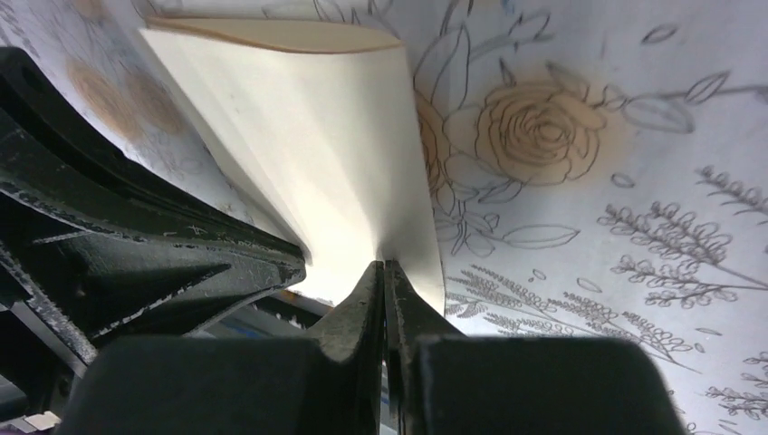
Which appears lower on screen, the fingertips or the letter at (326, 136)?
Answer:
the fingertips
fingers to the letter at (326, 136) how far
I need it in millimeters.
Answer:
58 mm
